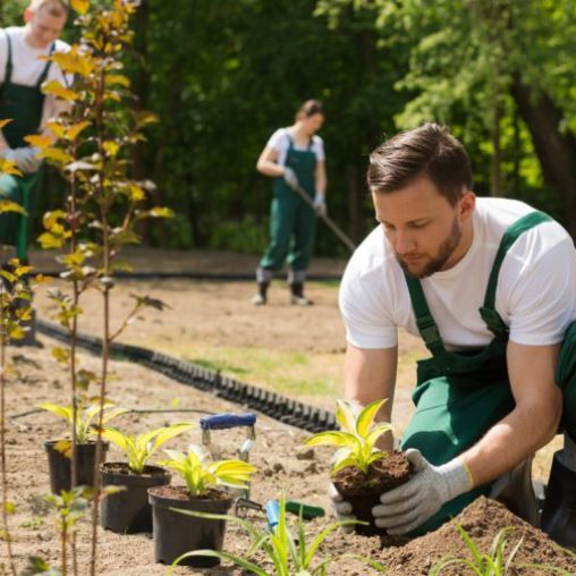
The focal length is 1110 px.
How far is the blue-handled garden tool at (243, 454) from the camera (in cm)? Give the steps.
Edges: (235, 412), (235, 501)
Actual span parallel to the image plane ≈ 27.1 cm
Apparent span = 501 − 412 = 89 px
Distance from the camera = focal length × actual span / apparent span = 1110 × 27.1 / 89 = 338.0 cm
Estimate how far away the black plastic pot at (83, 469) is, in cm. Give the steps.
Edges: (44, 448), (108, 448)
Actual span parallel to the image plane ≈ 19.6 cm
Apparent span = 108 − 44 = 64 px
Distance from the camera = focal length × actual span / apparent span = 1110 × 19.6 / 64 = 339.9 cm
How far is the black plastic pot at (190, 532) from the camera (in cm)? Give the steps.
Edges: (149, 501), (231, 501)
Actual span parallel to the image plane ≈ 20.9 cm
Apparent span = 231 − 149 = 82 px
Distance from the camera = focal length × actual span / apparent span = 1110 × 20.9 / 82 = 282.9 cm
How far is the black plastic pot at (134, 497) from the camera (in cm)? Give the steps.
Edges: (125, 462), (125, 534)
Actual span parallel to the image plane ≈ 20.6 cm
Apparent span = 534 − 462 = 72 px
Distance from the camera = focal length × actual span / apparent span = 1110 × 20.6 / 72 = 317.6 cm
